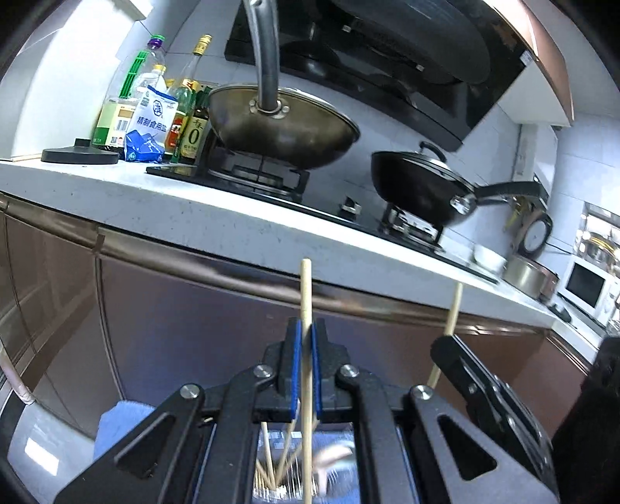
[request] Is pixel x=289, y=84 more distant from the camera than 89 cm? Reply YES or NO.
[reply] NO
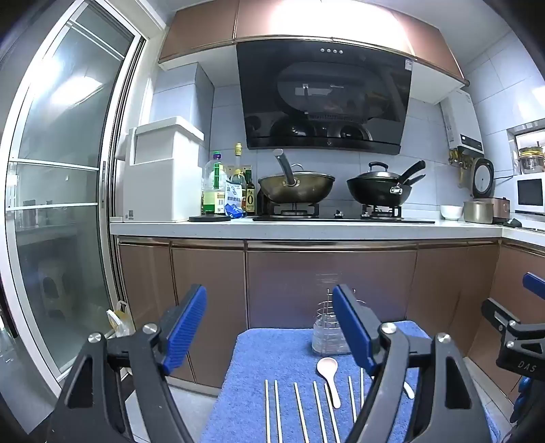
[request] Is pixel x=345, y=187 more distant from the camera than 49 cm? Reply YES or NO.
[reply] YES
